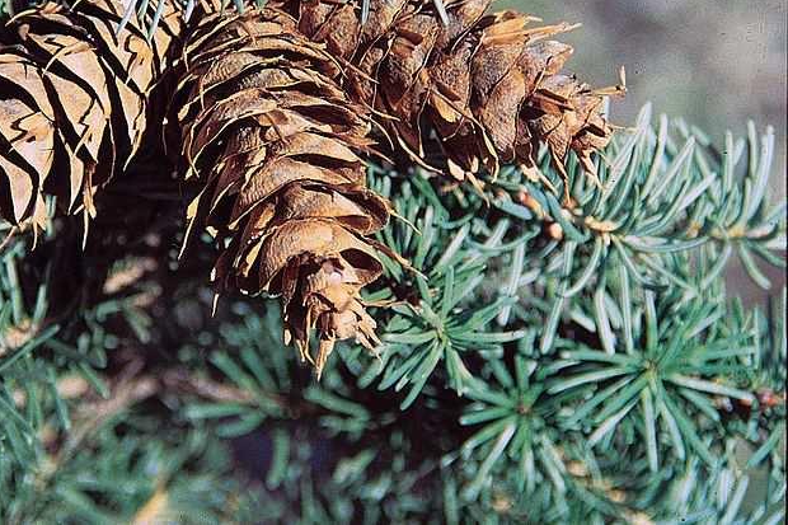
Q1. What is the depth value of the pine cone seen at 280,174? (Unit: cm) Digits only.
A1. 24.4

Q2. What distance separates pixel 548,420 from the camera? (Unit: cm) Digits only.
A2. 32.4

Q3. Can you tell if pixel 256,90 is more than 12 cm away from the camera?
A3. yes

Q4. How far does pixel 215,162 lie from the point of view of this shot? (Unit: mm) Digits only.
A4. 254

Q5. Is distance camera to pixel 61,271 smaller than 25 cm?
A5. no

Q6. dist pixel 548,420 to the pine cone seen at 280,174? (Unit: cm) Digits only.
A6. 11.2

